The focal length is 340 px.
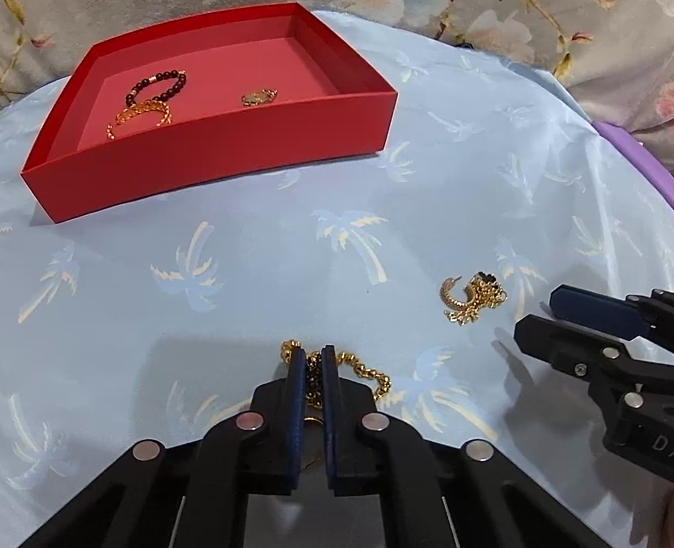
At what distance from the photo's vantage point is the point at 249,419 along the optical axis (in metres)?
0.076

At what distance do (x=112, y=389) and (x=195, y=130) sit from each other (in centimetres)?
13.7

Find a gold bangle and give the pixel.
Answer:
(143, 114)

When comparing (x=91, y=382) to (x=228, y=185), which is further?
(x=228, y=185)

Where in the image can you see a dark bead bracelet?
(159, 83)

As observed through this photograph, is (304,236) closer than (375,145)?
Yes

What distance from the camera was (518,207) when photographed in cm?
21.7

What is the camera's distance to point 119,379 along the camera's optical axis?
11.5 cm

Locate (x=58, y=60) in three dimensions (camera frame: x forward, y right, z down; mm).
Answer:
(265, -371, -291)

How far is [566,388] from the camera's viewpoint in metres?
0.134

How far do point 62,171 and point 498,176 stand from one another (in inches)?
11.85

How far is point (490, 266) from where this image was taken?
0.587ft

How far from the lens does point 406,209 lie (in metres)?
0.200

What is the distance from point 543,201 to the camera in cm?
22.9

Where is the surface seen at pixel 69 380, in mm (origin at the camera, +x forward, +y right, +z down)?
(108, -117, 49)

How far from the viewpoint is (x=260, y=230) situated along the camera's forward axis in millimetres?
177

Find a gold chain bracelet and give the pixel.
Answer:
[367, 374]

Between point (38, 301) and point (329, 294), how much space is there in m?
0.160

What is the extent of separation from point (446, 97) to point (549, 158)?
0.396ft

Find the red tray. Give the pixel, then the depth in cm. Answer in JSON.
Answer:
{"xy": [214, 158], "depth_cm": 18.2}

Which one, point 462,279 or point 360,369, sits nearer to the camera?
point 360,369
